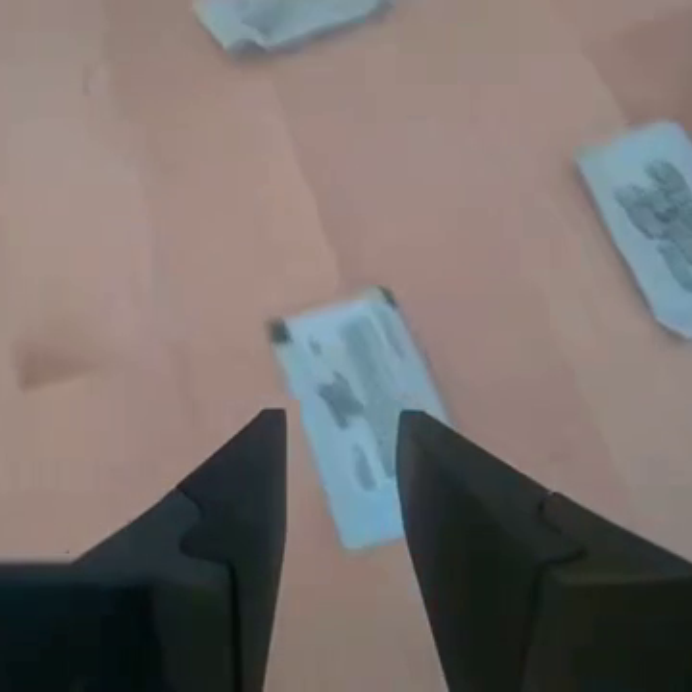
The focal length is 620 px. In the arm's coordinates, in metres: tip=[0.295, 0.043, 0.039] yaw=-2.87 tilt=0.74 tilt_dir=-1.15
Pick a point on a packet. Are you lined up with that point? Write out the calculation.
Packet: at (346, 393)
Spot straight below the gripper: (353, 489)
Error right in the image ~ -0.001 m
Error up in the image ~ 0.024 m
Image right, in the arm's axes = (cos(yaw), sin(yaw)) = (cos(-2.87), sin(-2.87)) = (-0.963, -0.268)
Image up, in the arm's axes = (-sin(yaw), cos(yaw)) = (0.268, -0.963)
Move = error right * image right + error up * image up = -0.001 * (-0.963, -0.268) + 0.024 * (0.268, -0.963) = (0.007, -0.023) m
Target = tip + move = (0.295, 0.043) + (0.007, -0.023) = (0.302, 0.020) m
Distance to move = sqrt(0.007**2 + (-0.023)**2) = 0.024 m
Lined up (within 0.02 m)? 0.024 >= 0.02, so no
